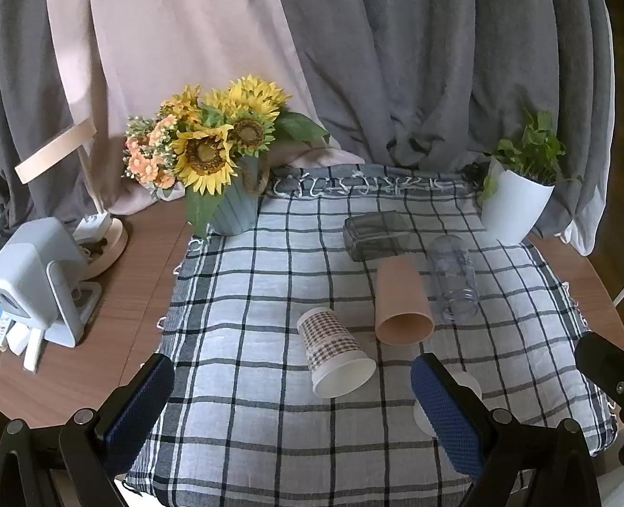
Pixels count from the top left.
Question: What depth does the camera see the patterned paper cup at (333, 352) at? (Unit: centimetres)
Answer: 28.8 cm.

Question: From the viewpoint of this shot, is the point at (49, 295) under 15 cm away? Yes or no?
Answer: No.

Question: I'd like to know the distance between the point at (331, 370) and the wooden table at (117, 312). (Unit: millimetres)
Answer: 384 mm.

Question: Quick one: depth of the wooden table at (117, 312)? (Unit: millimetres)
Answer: 411 mm.

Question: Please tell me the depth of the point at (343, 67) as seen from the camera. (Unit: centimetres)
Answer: 44.7 cm.

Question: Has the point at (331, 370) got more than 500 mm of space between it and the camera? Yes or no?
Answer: No.

